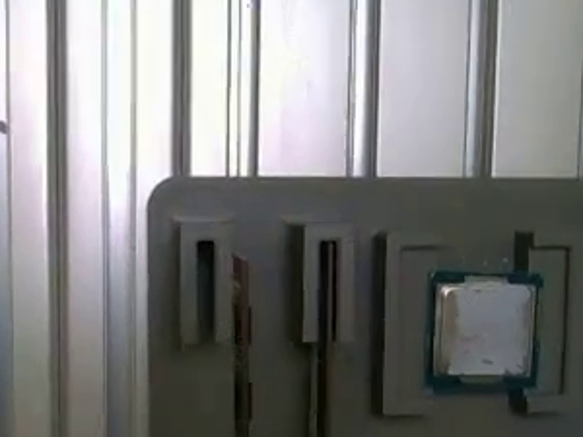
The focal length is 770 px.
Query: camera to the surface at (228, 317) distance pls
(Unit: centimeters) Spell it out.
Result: twenty-three centimetres
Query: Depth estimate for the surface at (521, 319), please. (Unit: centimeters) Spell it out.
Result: twenty-five centimetres
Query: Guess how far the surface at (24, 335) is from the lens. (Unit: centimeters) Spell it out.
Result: twenty-four centimetres
